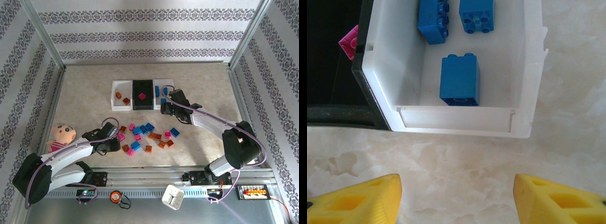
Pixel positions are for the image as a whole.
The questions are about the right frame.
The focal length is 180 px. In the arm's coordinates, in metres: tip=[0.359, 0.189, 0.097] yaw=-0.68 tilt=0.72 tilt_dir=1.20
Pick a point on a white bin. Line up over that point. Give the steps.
White bin: pixel (526, 70)
Going straight down, the gripper lands at: (480, 170)
Error right in the image: about 0.039 m
Error up in the image: about 0.064 m
Image right, in the arm's axes = (cos(yaw), sin(yaw)) = (cos(-0.68), sin(-0.68)) = (0.778, -0.629)
Image up, in the arm's axes = (-sin(yaw), cos(yaw)) = (0.629, 0.778)
Move = error right * image right + error up * image up = 0.039 * (0.778, -0.629) + 0.064 * (0.629, 0.778) = (0.071, 0.025) m
New position = tip + move = (0.359, 0.189) + (0.071, 0.025) = (0.430, 0.214) m
Length of the move = sqrt(0.071^2 + 0.025^2) = 0.075 m
Lined up before the move (within 0.02 m)? 0.075 >= 0.02, so no
